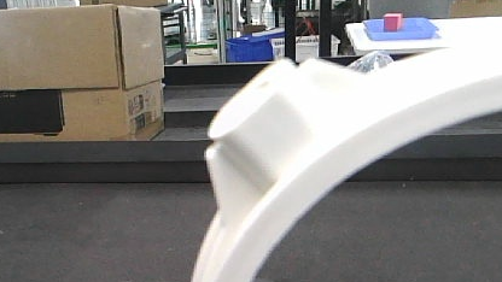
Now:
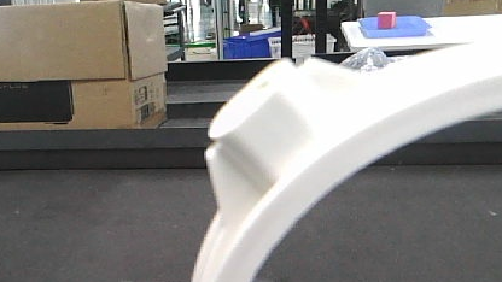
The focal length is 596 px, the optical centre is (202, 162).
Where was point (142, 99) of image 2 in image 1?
[138, 108]
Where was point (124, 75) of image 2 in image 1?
[118, 84]
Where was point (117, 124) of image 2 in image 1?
[110, 136]
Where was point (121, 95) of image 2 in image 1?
[114, 105]
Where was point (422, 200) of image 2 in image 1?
[436, 221]
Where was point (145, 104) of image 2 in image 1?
[140, 113]
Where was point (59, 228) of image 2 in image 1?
[45, 249]
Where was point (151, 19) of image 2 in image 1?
[147, 24]
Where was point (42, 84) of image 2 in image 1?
[31, 94]
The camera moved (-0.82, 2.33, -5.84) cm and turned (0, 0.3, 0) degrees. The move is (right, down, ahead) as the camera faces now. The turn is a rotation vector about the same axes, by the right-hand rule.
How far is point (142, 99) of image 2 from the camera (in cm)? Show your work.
In image 1: (138, 108)
Lens distortion: small
Without the rotation = (138, 108) rotated by (0, -0.3, 0) degrees = (135, 108)
Disparity in y = 108 - 99 = 9 px, too small to triangulate
Depth by eye ≈ 108.2 cm
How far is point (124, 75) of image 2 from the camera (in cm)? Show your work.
In image 1: (118, 84)
Lens distortion: small
Without the rotation = (118, 84) rotated by (0, -0.3, 0) degrees = (115, 84)
Disparity in x = 115 - 124 = -9 px, too small to triangulate
Depth by eye ≈ 100.9 cm
